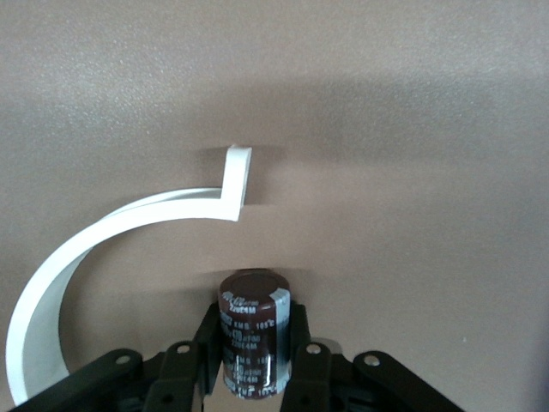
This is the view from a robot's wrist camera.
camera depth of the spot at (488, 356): 17.3 cm.
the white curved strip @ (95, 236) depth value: 12.4 cm.
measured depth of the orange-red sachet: Not in this picture.
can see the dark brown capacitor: YES.
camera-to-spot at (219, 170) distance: 13.7 cm.
